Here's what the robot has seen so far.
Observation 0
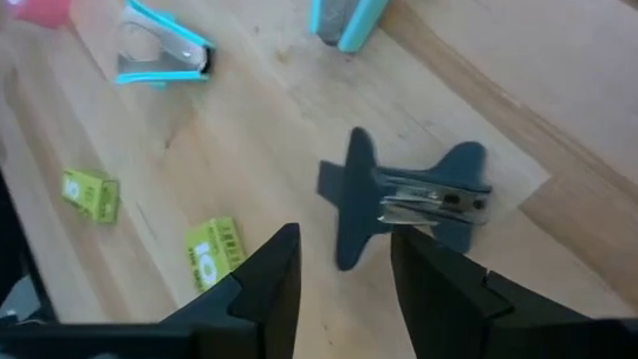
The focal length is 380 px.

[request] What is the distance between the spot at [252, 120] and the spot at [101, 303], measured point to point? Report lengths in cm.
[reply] It's about 18.4 cm.
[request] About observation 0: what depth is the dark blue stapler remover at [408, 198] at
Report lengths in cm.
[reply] 10.9 cm.
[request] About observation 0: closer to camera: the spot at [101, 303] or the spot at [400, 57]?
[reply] That's the spot at [400, 57].
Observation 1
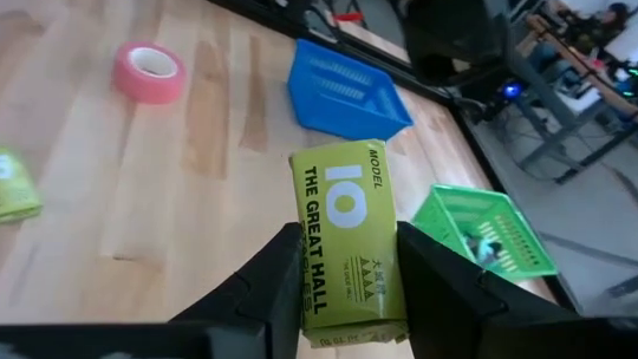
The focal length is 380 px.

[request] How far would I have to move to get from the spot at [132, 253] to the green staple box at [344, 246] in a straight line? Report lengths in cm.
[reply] The distance is about 21.3 cm.
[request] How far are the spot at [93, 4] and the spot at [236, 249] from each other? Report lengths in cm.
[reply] Roughly 31.7 cm in a straight line.
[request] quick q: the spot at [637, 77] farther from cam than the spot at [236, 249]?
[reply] Yes
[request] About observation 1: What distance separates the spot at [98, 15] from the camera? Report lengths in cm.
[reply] Roughly 40.0 cm.
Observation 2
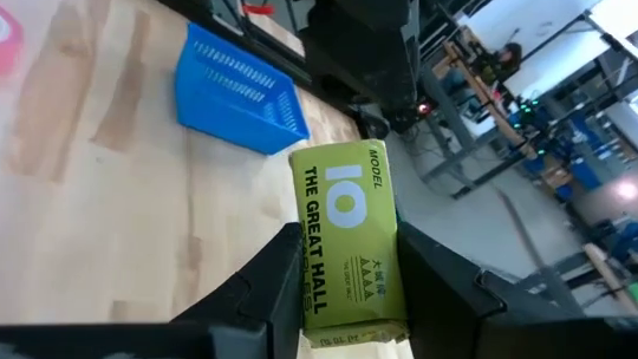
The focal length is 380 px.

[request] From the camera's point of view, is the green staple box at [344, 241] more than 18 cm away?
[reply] No
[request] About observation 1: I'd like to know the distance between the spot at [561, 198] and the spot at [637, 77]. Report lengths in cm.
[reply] I get 117.5 cm.
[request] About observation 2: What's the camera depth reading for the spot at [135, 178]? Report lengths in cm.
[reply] The spot at [135, 178] sits about 32.1 cm away.
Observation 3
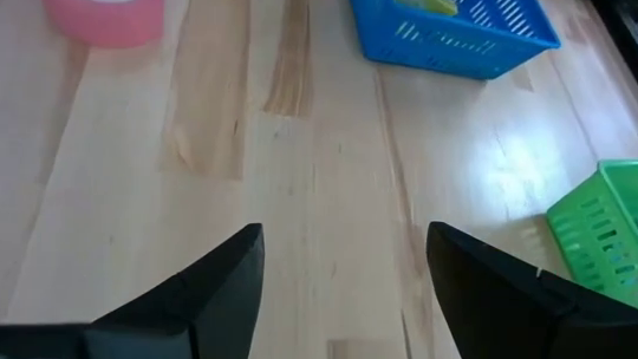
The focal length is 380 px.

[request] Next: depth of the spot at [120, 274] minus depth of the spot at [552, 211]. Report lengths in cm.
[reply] Approximately -10.6 cm.
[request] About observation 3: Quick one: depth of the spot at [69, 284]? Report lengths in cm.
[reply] Its depth is about 15.6 cm.
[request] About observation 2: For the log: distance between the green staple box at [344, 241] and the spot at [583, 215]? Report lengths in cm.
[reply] My estimate is 533.2 cm.
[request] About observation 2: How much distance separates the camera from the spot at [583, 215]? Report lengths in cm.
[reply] 444.6 cm, roughly.
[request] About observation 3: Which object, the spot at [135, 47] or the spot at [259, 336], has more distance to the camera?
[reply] That would be the spot at [135, 47].
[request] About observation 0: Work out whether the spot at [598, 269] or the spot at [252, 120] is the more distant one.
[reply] The spot at [252, 120], by depth.
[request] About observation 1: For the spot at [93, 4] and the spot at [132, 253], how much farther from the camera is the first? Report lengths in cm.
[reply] Around 14.7 cm, I think.
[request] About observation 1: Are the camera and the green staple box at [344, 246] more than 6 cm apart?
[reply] Yes
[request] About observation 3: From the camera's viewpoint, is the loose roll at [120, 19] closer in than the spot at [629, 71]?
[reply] Yes
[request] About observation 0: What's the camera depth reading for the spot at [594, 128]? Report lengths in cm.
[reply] 10.3 cm, roughly.
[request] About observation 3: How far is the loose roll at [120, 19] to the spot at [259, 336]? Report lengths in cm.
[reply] Estimated: 17.7 cm.
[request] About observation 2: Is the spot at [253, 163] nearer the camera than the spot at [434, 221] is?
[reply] Yes
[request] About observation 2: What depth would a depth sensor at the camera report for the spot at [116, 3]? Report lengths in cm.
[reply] It's about 43.6 cm away.
